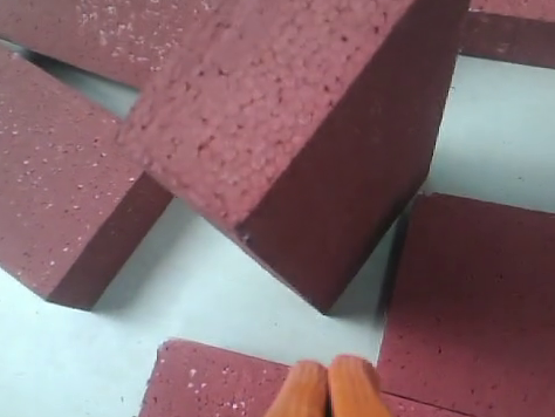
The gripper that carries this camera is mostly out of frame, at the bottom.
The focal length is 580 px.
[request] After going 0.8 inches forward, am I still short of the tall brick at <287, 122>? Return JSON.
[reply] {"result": true}
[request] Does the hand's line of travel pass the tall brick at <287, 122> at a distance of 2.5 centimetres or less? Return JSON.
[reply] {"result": false}
